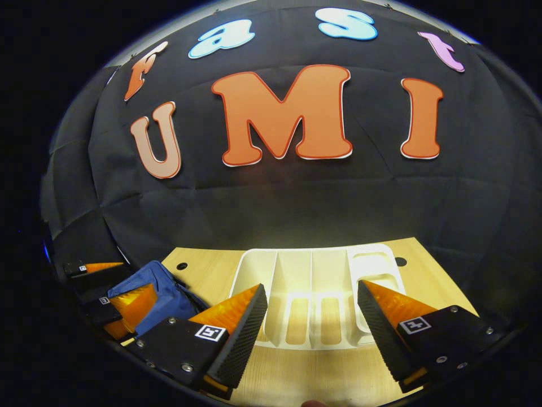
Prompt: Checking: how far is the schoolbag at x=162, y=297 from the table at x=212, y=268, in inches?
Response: 10.4 in.

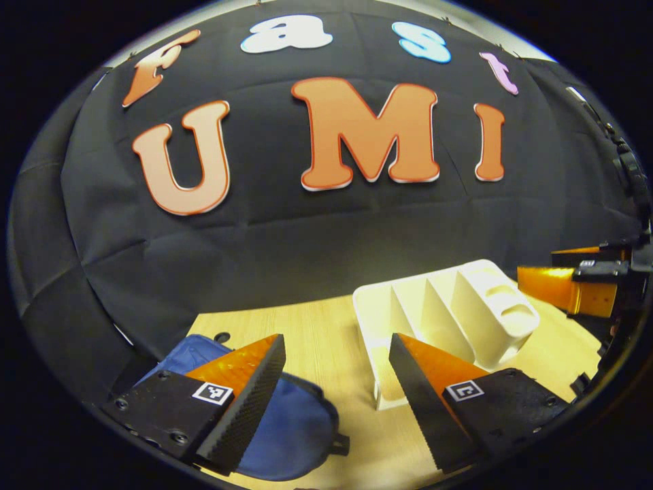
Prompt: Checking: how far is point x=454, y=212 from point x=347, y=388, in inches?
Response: 24.1 in.

